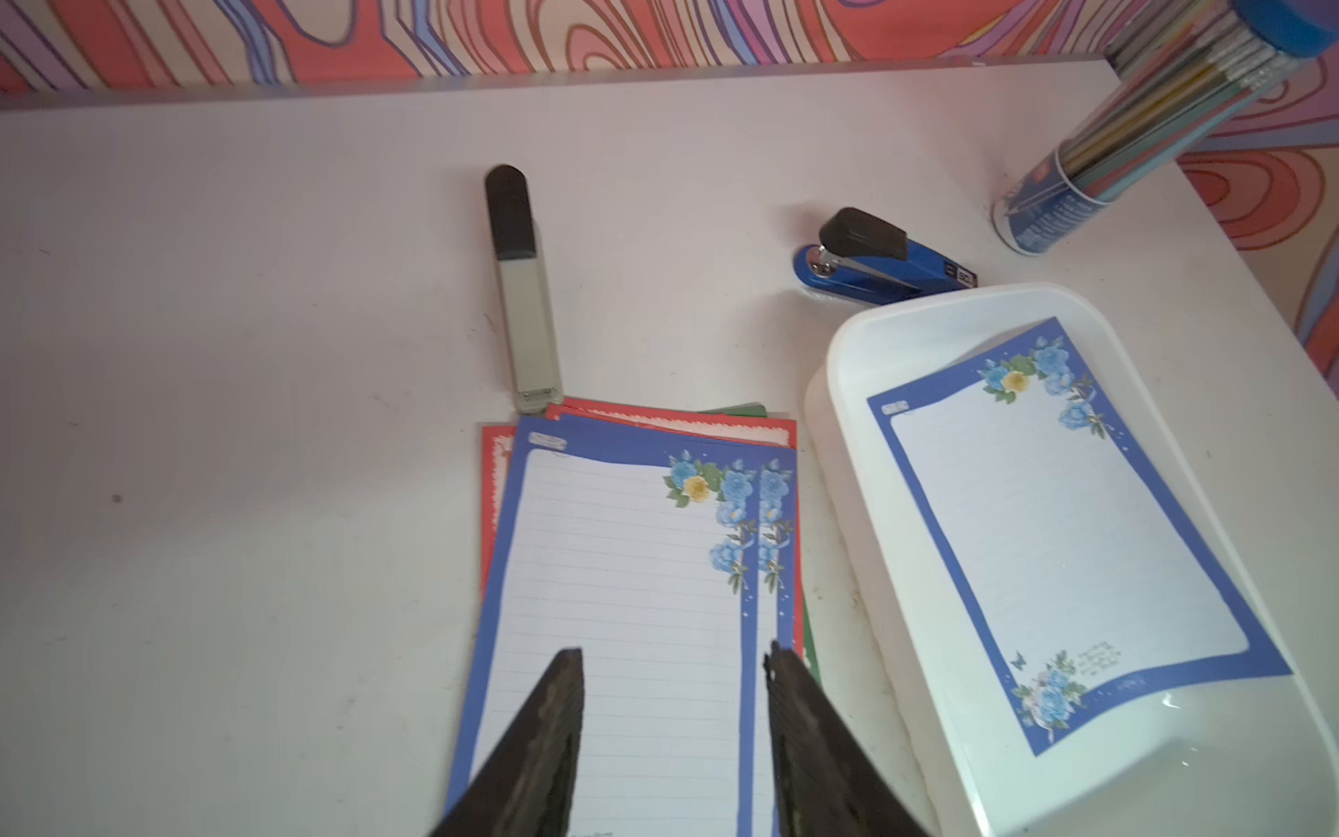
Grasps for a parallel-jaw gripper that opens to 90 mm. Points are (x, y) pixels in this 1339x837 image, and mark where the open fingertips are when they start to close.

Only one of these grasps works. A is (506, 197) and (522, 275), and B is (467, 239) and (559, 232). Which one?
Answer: B

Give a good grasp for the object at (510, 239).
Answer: [[484, 299], [559, 290]]

